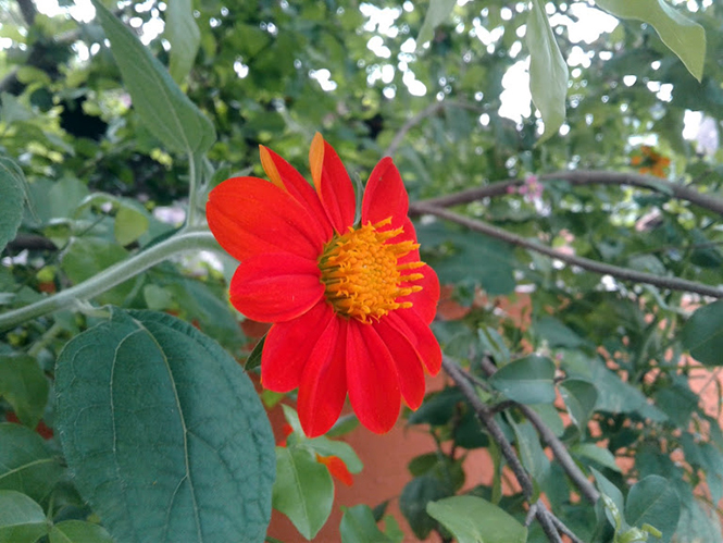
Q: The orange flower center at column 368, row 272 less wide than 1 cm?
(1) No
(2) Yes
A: 1
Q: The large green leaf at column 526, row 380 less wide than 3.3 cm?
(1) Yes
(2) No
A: 1
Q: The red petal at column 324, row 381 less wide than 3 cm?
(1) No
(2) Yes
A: 2
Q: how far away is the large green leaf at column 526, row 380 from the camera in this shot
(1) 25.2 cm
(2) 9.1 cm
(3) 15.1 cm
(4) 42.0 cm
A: 1
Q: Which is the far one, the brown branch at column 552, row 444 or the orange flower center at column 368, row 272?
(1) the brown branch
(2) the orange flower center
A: 1
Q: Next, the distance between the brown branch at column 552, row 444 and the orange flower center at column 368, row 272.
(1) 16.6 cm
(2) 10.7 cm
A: 2
